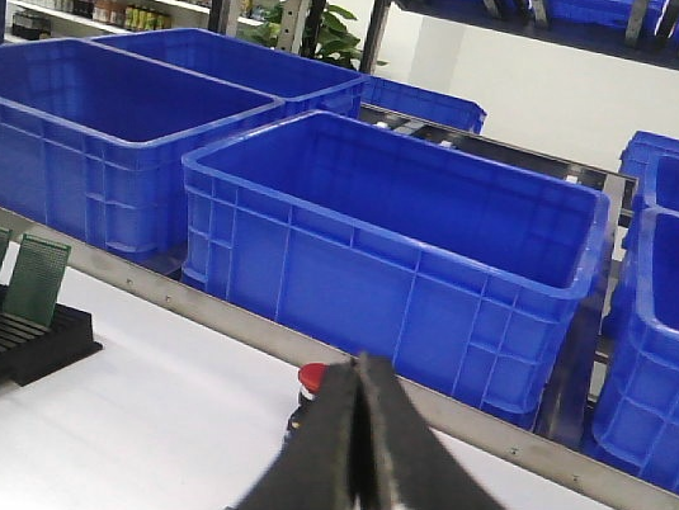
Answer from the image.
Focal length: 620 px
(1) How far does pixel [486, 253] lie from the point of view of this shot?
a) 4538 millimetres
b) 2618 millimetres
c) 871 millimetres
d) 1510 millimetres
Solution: c)
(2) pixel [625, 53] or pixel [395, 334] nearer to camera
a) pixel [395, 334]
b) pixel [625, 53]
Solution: a)
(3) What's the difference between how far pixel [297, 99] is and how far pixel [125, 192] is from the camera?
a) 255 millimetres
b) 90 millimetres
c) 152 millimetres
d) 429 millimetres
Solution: a)
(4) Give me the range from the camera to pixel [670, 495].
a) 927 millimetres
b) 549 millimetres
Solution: b)
